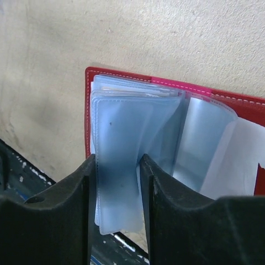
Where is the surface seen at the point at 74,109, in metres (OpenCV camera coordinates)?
(-0.056, -0.023, 0.208)

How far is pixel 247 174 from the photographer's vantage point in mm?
139

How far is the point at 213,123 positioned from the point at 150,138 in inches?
1.60

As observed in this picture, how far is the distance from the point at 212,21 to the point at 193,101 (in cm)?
4.7

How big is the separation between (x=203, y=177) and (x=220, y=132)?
0.04 metres

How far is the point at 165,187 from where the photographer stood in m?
0.09

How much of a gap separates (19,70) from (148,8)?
169 millimetres

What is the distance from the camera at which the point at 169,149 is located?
15.6 cm

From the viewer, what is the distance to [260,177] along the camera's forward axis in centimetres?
13.5

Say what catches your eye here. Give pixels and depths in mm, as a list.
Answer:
- sleeves [117,132]: 129 mm

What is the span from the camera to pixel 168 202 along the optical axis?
6.9 cm

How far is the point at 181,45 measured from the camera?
13.9 cm

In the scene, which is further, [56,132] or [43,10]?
[56,132]

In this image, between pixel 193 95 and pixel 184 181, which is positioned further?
pixel 184 181

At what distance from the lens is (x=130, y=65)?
0.16m

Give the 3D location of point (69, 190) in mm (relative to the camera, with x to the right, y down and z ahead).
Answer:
(-24, 22, 83)

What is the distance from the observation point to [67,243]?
66 millimetres

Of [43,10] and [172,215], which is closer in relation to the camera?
[172,215]
